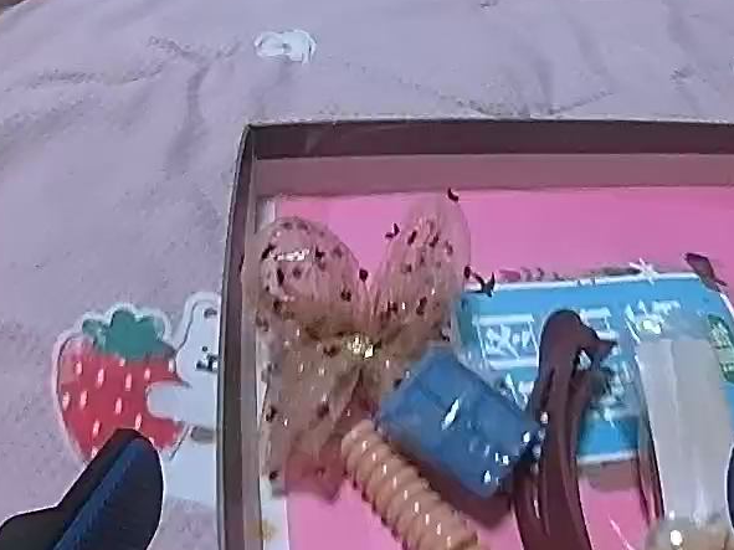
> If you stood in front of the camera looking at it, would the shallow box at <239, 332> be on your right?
yes
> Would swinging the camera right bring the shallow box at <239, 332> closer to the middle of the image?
no
